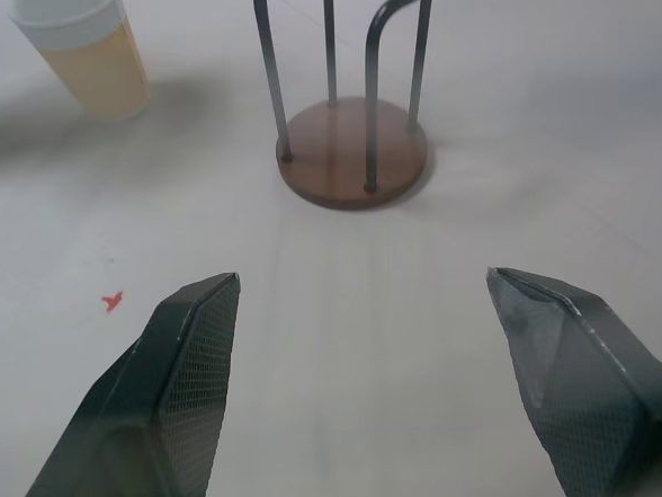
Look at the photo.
**Question:** For my depth test, please say which of the surface at 399,200 and the surface at 145,381 is the farther object.
**Answer:** surface at 399,200

**Question:** Which sits closer to the camera, the surface at 284,251 or the surface at 205,446, in this frame?
**Answer:** surface at 205,446

**Question:** As seen in the photo, which lies farther from the camera: the surface at 337,469 or the surface at 358,174?
**Answer:** surface at 358,174

**Question:** The surface at 142,92 — depth (centimeters)?
**Answer:** 35.0

**Question:** How far are the surface at 337,469 and the surface at 399,200 from each other (centimeters)?
**Answer:** 16.7

**Question:** how far apart the surface at 142,92 and the surface at 205,446
(Unit: centimeters)
**Answer:** 34.3

